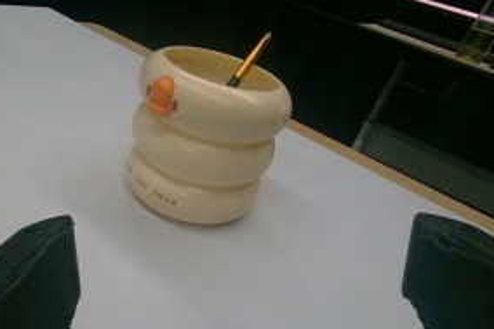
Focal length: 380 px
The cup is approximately 9.7 centimeters in width.
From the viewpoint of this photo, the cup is 22.9 centimeters away.
